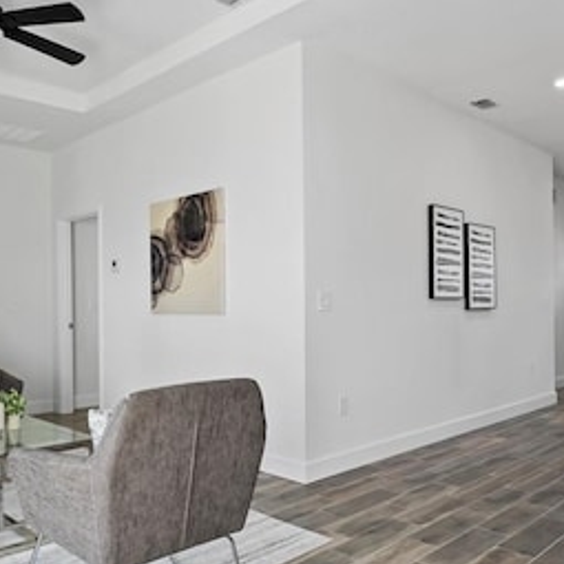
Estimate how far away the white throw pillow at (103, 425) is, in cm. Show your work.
Opposite edges: (118, 403), (93, 449)
Real span ≈ 21.1 cm
Span in the image = √((118 − 93)² + (449 − 403)²) = 52 px
Focal length ≈ 610 px
Depth = focal length × real span / span in the image = 610 × 21.1 / 52 = 247.5 cm
